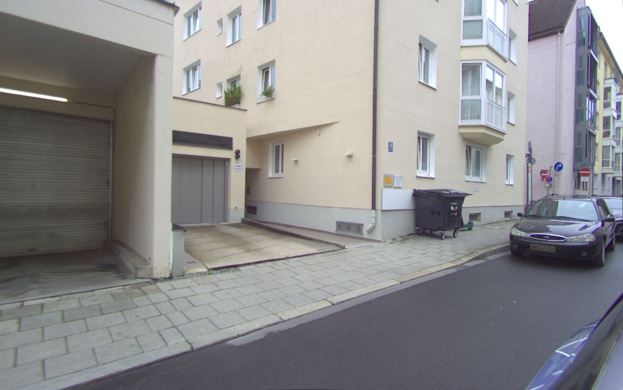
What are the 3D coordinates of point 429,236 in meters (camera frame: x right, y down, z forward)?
(3.45, 1.23, 9.13)

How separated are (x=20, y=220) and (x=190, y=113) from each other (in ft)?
16.6

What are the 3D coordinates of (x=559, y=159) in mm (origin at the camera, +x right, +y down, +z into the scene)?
(16447, -1977, 20967)

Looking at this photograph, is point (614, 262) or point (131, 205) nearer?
point (131, 205)

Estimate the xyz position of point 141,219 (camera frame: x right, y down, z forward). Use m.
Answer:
(-4.84, 0.78, 9.43)

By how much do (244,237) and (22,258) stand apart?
4.46 meters

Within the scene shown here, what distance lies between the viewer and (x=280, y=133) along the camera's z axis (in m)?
12.1

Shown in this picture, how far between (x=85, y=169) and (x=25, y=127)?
1.46 metres

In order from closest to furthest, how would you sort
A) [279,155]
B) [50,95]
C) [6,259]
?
1. [6,259]
2. [50,95]
3. [279,155]

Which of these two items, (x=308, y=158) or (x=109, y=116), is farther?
(x=308, y=158)

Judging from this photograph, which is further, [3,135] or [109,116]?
[109,116]

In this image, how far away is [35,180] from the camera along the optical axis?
7.58 metres

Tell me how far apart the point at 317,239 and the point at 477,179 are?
779 centimetres

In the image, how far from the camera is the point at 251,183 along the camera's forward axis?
1429cm

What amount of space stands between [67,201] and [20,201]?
0.87 meters

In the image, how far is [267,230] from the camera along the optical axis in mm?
9540

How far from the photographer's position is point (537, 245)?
698cm

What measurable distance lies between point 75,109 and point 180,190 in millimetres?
3540

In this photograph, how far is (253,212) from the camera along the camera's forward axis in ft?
46.8

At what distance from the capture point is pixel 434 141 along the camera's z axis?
413 inches

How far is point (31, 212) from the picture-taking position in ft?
24.7

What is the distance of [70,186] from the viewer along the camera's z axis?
26.2 feet

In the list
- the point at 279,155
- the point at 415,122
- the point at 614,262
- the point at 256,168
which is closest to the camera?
the point at 614,262
